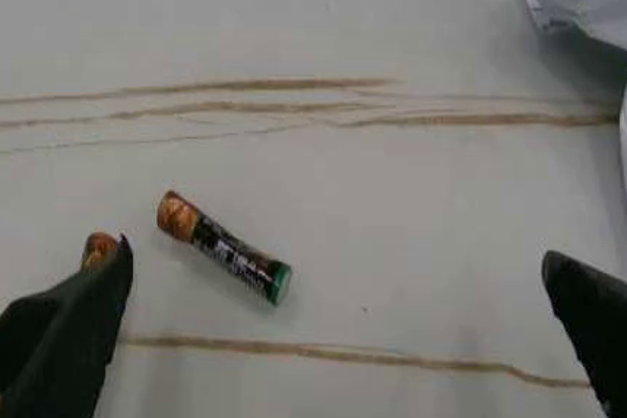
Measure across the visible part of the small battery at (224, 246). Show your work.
Actual size ≈ 4.4 cm
Edge pixels: (160, 204), (286, 288)
Size in pixels = sqrt((286 - 160)^2 + (288 - 204)^2) = 151 px
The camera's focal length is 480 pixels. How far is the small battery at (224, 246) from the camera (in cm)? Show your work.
Depth = focal length * actual size / size in pixels = 480 * 4.4 / 151 = 14.0 cm
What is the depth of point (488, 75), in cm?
19.1
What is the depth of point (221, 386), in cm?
12.6
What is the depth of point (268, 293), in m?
0.135
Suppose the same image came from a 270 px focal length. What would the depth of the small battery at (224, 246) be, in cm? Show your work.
Depth = focal length * actual size / size in pixels = 270 * 4.4 / 151 = 7.9 cm
